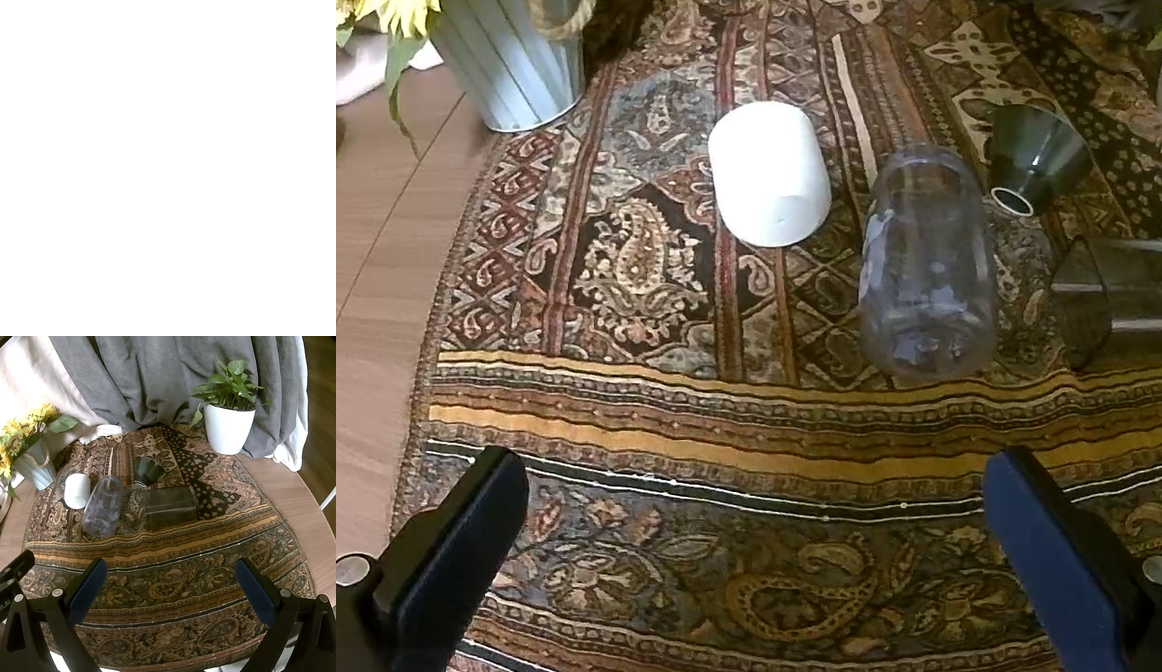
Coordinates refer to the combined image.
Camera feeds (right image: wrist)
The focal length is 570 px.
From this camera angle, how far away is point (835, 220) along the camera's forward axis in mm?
353

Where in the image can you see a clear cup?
(927, 269)

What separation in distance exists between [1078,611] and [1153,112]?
501mm

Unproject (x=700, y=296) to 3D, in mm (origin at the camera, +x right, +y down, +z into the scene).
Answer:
(-28, -23, 329)

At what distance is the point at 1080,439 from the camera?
0.872 feet

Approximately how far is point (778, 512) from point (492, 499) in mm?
187

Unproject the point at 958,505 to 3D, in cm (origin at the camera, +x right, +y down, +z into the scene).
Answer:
(10.0, 8.3, 25.7)

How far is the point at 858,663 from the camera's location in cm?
22.3

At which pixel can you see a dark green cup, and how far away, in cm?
(1036, 155), 31.4 cm

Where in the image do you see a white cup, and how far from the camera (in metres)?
(769, 182), 0.300 metres

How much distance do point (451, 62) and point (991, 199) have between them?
1.346 feet

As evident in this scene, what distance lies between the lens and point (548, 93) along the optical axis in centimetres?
40.5

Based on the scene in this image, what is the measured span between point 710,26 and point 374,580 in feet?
1.773

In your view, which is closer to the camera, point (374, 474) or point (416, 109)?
point (374, 474)

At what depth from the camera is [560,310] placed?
327 mm

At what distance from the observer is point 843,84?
0.435 meters

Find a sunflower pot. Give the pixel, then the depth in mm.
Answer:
[509,57], 357 mm

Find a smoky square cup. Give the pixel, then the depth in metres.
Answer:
(1134, 299), 0.248 metres

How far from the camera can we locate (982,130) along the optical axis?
1.300ft

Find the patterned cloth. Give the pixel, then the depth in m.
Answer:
(762, 496), 0.267 m

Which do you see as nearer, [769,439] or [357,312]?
[769,439]

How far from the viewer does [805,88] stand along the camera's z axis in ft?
1.405

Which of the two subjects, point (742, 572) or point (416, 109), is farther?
point (416, 109)
